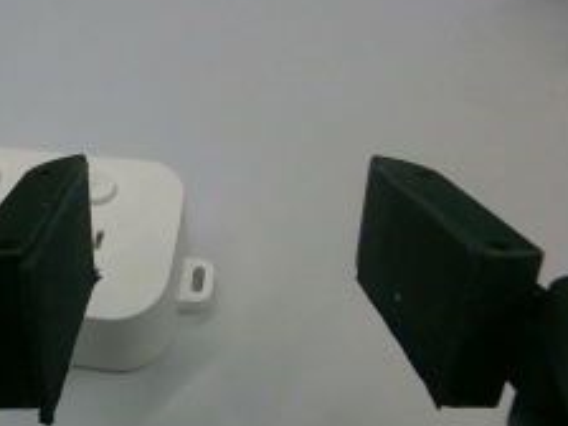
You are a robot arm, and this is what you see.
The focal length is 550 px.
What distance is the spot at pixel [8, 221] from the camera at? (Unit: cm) 8.0 centimetres
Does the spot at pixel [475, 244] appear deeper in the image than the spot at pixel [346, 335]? no
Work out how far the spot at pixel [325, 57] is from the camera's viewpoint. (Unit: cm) 31.6 centimetres
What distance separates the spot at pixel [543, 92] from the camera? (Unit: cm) 31.2 centimetres
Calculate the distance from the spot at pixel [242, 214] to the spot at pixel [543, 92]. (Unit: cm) 18.3 centimetres
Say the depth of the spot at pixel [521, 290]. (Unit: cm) 8.5 centimetres
